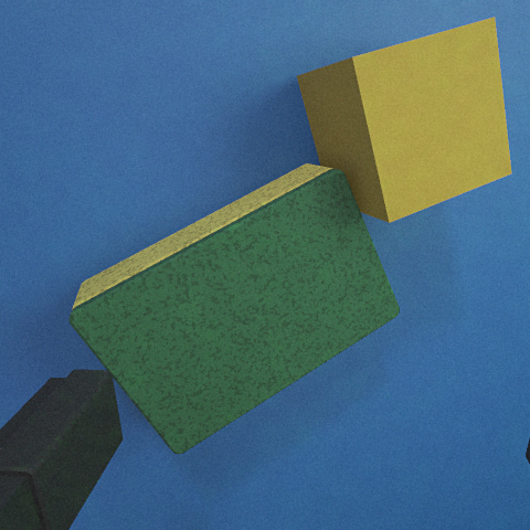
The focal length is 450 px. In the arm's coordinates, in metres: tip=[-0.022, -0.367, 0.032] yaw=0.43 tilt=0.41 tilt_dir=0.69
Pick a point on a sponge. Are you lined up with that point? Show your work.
Sponge: at (237, 304)
Going straight down, the gripper lands at: (266, 325)
Offset right in the image ≈ -0.009 m
Offset up in the image ≈ 0.009 m
Image right, in the arm's axes = (cos(yaw), sin(yaw)) = (cos(0.43), sin(0.43)) = (0.909, 0.417)
Image up, in the arm's axes = (-sin(yaw), cos(yaw)) = (-0.417, 0.909)
Move = offset right × image right + offset up × image up = -0.009 × (0.909, 0.417) + 0.009 × (-0.417, 0.909) = (-0.012, 0.004) m
Goal = tip + move = (-0.022, -0.367) + (-0.012, 0.004) = (-0.034, -0.363) m
Distance to move = √((-0.012)² + 0.004²) = 0.013 m
Lined up (within 0.02 m)? 0.013 < 0.02, so yes
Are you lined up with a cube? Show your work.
Cube: at (413, 119)
Going straight down, the gripper lands at: (266, 325)
Offset right in the image ≈ 0.042 m
Offset up in the image ≈ 0.069 m
Image right, in the arm's axes = (cos(yaw), sin(yaw)) = (cos(0.43), sin(0.43)) = (0.909, 0.417)
Image up, in the arm's axes = (-sin(yaw), cos(yaw)) = (-0.417, 0.909)
Move = offset right × image right + offset up × image up = 0.042 × (0.909, 0.417) + 0.069 × (-0.417, 0.909) = (0.009, 0.080) m
Goal = tip + move = (-0.022, -0.367) + (0.009, 0.080) = (-0.013, -0.287) m
Distance to move = √(0.009² + 0.080²) = 0.081 m
Lined up (within 0.02 m)? 0.081 ≥ 0.02, so no
